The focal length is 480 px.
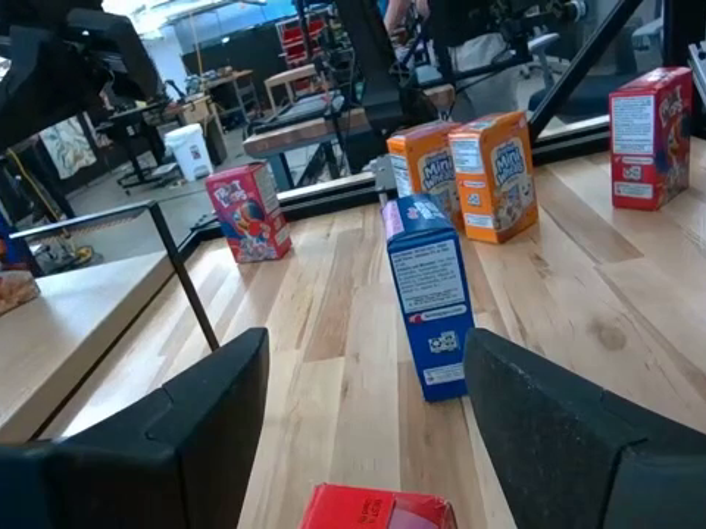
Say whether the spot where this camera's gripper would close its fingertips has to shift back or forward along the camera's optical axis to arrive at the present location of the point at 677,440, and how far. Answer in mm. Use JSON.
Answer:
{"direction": "back", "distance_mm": 48}

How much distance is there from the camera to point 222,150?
468.6 cm

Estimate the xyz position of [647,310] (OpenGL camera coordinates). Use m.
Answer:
(0.218, -0.034, -0.362)

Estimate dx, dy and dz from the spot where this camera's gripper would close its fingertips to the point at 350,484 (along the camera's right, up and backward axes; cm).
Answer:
(-0.6, -11.3, -17.6)

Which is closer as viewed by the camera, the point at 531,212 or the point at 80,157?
the point at 531,212

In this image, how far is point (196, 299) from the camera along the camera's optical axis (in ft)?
1.03

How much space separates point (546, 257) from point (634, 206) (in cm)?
12.6

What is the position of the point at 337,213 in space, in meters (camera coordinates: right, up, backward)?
(-0.025, 0.078, -0.737)

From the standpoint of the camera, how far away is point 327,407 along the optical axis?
351 millimetres

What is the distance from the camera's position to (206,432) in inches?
2.58

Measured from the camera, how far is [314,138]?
1.75 meters

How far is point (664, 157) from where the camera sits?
1.565 feet

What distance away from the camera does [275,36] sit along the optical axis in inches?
167.48

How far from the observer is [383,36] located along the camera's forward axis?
612 millimetres

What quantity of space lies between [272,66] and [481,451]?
4.59 m

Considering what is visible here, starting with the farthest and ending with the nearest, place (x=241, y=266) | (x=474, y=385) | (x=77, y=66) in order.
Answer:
(x=241, y=266)
(x=77, y=66)
(x=474, y=385)

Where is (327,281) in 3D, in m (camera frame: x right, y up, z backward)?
(-0.030, -0.019, -0.539)

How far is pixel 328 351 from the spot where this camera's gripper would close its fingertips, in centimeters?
31.1

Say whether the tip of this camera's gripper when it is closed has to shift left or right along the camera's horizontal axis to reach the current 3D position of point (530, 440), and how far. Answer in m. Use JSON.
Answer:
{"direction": "right", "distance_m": 0.025}

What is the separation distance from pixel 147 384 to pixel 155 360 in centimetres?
3.8

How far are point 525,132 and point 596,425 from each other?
0.49m

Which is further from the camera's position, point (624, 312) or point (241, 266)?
point (241, 266)

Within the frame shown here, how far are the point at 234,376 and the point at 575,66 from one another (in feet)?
2.32

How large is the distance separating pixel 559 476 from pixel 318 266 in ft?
1.70

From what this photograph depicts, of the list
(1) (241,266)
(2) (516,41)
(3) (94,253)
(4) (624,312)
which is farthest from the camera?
(3) (94,253)

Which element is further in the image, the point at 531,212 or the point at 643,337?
the point at 531,212

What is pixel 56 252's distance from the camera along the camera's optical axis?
417.0cm
